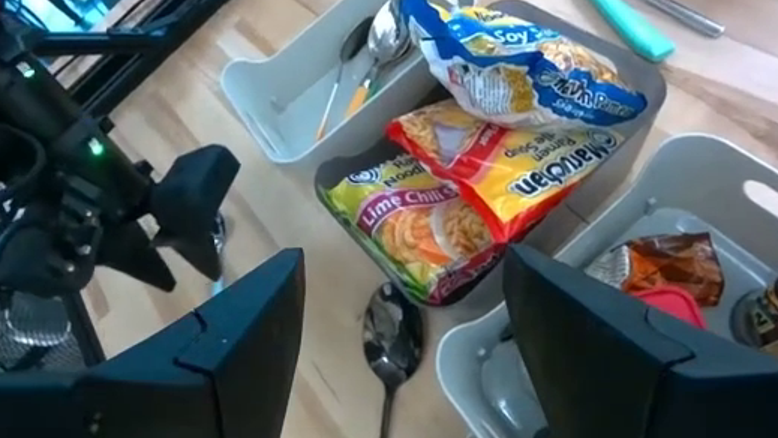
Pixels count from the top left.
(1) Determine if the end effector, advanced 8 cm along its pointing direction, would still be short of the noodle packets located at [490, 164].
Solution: Yep.
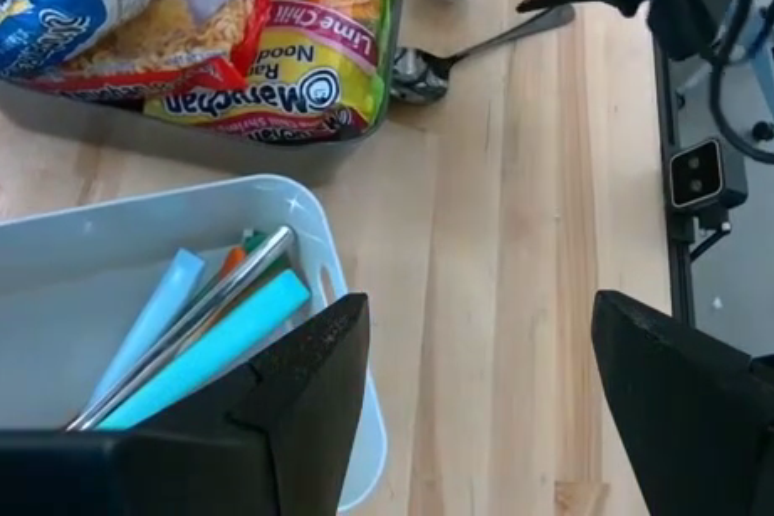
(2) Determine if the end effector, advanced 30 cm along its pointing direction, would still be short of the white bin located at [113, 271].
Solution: Nope.
